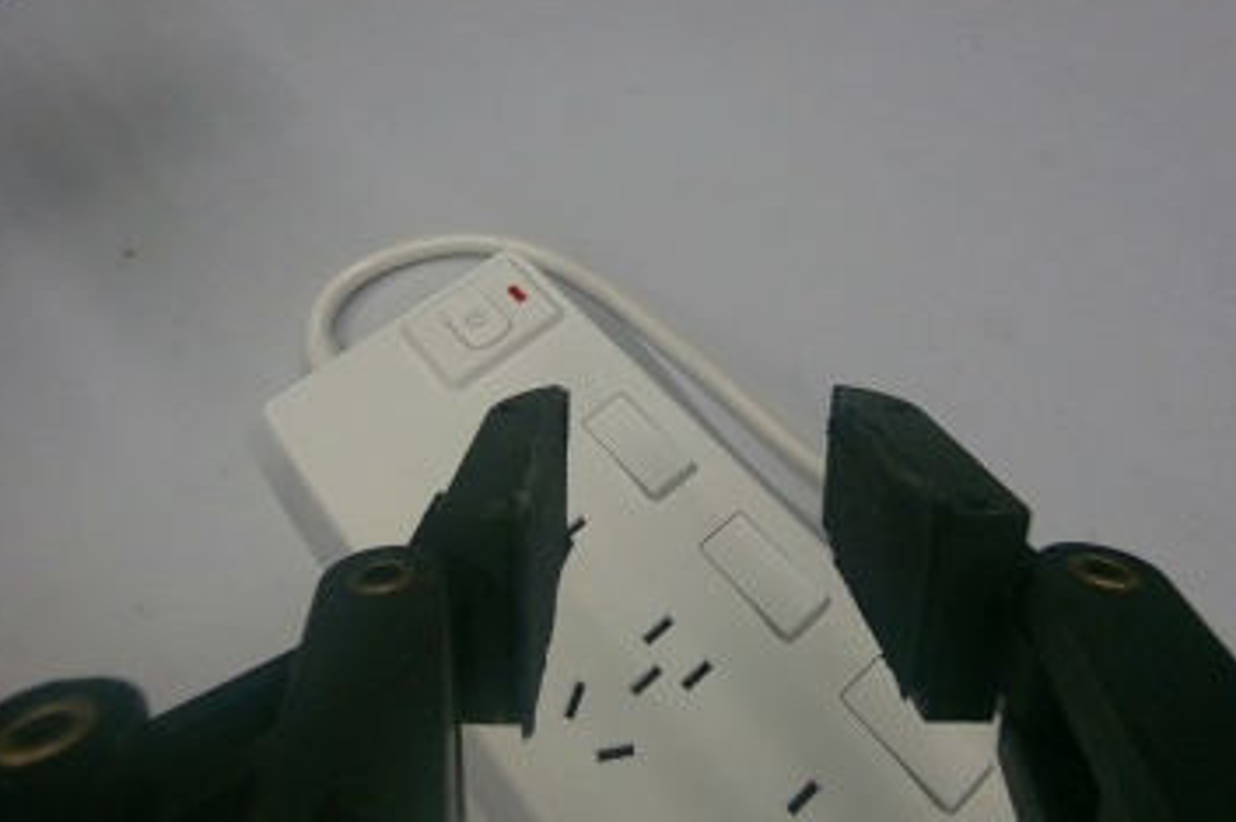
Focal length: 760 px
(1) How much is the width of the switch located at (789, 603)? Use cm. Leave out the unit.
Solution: 1.3
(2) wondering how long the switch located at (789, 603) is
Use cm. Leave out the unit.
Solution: 2.8
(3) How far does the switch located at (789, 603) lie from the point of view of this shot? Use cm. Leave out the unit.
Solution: 16.7
